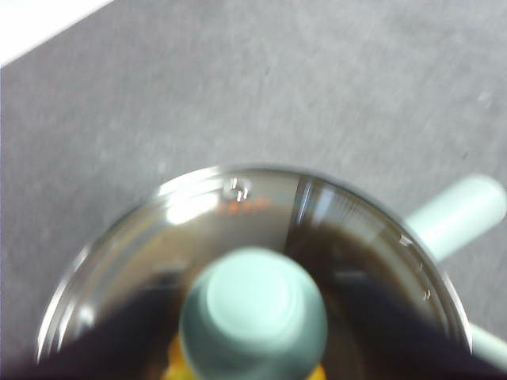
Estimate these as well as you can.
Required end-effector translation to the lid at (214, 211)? Shift 0.9 inches to the left, 0.1 inches up and 1.9 inches forward.
